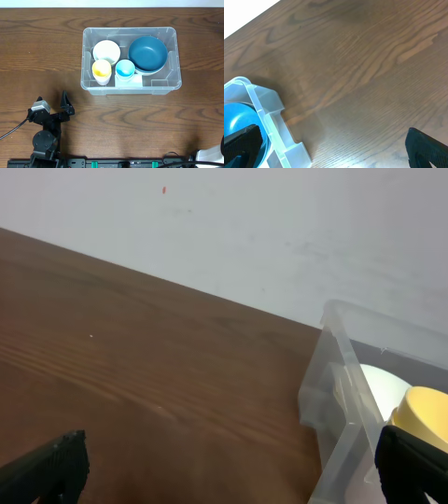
Input: Relative to the camera, is the container at (x=272, y=116) nearer than the point at (x=347, y=119)?
Output: yes
Input: Relative to the camera, is the point at (x=242, y=43) nearer than the point at (x=388, y=22)?
Output: no
Input: Relative to the camera, is the point at (x=420, y=135) nearer than the point at (x=353, y=63)?
Output: yes
Input: What's the distance from my viewpoint to the point at (x=387, y=98), in metres? A rough figure will do. Digits only.
Output: 0.39
Input: please estimate depth for the point at (x=364, y=109)
(Unit: metres) A rough figure will do. Digits only.
Output: 0.40
